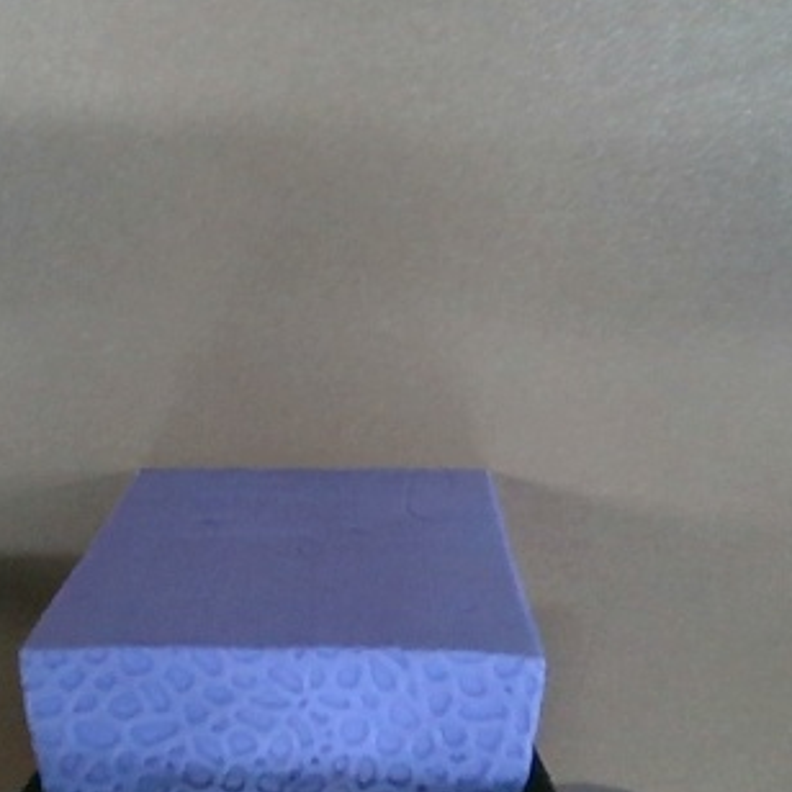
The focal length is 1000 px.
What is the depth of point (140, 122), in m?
0.154
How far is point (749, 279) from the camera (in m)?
0.158
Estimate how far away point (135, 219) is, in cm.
15.8
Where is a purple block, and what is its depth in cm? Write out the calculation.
Location: (284, 672)
Endpoints: (32, 725), (536, 725)
Size in the image = 536 − 32 = 504 px
Actual size ≈ 6.0 cm
Distance from the camera = focal length × actual size / size in the image = 1000 × 6.0 / 504 = 11.9 cm
